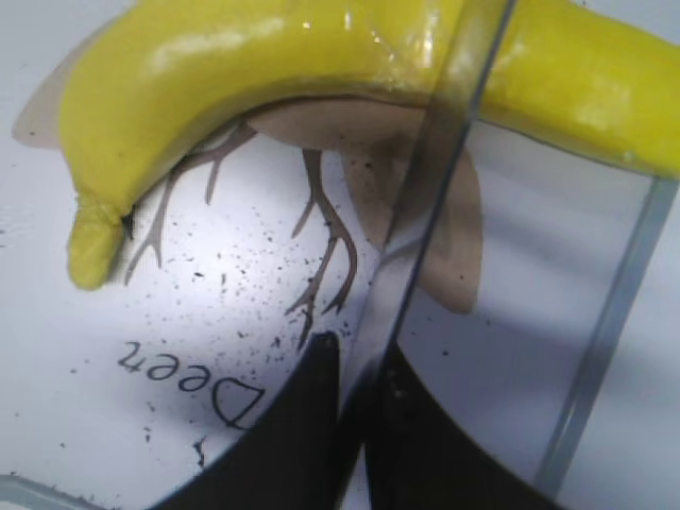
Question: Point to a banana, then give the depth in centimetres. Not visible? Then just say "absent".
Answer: (308, 58), 11.8 cm

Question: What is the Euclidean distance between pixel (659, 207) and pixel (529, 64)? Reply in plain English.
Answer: Around 6.9 cm, point to point.

